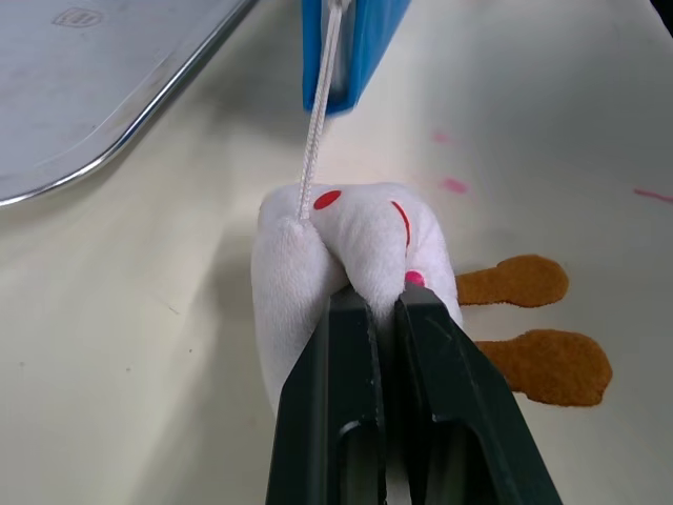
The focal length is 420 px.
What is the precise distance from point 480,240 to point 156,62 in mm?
172

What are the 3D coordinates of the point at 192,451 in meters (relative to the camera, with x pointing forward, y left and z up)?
(0.102, 0.036, -0.050)

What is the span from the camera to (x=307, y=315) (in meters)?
0.09

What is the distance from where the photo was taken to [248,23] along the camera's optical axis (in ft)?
0.73

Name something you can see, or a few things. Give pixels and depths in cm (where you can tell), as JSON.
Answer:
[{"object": "thin white cord", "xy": [319, 126]}, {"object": "white plush toy", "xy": [353, 247], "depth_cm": 8.8}]

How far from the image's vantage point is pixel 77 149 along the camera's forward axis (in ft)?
0.53

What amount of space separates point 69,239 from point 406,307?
4.79 inches

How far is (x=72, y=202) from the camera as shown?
0.15 metres

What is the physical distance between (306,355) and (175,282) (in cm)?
7.7

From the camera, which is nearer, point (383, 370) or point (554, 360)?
point (383, 370)

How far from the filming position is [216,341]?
119mm

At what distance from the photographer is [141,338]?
0.12 m

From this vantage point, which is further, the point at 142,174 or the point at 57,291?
the point at 142,174

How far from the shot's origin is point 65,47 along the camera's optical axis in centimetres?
20.8

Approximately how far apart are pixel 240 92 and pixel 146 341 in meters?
0.12

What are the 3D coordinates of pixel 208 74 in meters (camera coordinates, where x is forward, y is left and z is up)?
(0.194, 0.061, 0.083)

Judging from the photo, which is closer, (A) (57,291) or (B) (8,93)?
(A) (57,291)

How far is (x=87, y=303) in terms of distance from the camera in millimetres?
125
